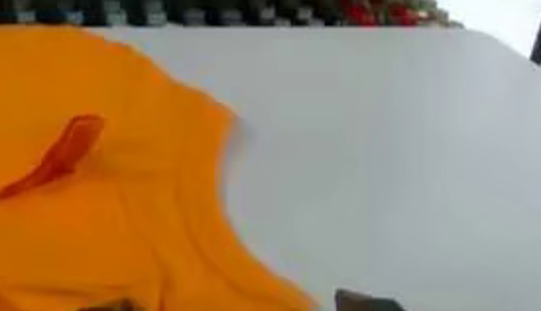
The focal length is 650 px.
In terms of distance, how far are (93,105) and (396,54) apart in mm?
239

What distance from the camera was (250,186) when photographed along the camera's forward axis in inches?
12.73

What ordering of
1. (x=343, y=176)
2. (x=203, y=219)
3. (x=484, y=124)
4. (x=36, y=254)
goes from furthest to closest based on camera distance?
(x=484, y=124) → (x=343, y=176) → (x=203, y=219) → (x=36, y=254)

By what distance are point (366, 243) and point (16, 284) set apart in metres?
0.151

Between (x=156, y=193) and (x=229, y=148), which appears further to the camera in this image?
(x=229, y=148)

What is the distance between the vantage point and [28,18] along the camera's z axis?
1.084 meters

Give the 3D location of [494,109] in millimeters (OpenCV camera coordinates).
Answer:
(144, -30, 435)

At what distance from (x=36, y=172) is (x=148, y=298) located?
8.5 centimetres

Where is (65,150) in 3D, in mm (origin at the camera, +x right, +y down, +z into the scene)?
(-97, -2, 301)

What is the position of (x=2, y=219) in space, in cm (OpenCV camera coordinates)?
(-11.5, 2.7, 27.2)

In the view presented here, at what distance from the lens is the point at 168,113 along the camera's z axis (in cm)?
36.8

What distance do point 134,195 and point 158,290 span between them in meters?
0.054

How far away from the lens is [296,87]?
429 mm

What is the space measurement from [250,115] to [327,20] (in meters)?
0.859

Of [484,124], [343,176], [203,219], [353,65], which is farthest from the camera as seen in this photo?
[353,65]

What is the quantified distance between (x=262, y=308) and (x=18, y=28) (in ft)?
1.013

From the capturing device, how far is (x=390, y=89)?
0.444 meters

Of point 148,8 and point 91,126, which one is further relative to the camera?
point 148,8

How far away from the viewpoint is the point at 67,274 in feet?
0.859

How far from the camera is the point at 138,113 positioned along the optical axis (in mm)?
368

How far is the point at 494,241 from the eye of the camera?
31.0 cm

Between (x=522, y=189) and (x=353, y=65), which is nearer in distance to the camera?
(x=522, y=189)

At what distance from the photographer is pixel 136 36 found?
0.473 meters
